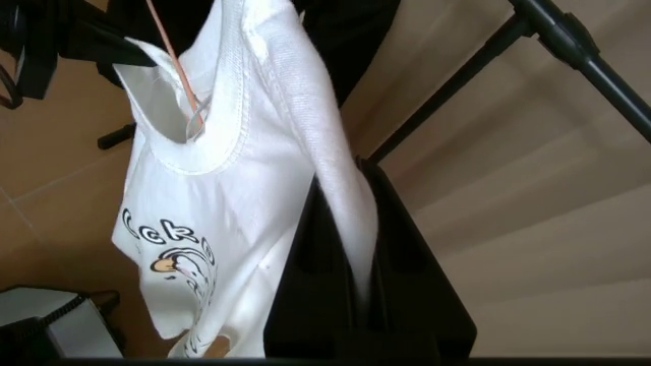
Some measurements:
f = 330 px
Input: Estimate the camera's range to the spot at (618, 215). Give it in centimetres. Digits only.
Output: 58.2
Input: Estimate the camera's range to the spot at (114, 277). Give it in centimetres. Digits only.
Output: 103.9
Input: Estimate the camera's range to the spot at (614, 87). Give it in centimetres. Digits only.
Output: 29.4
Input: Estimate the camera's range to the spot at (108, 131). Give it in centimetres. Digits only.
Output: 122.1
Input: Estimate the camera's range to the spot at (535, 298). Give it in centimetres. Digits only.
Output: 80.1
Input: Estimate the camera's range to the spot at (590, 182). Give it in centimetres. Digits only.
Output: 58.6
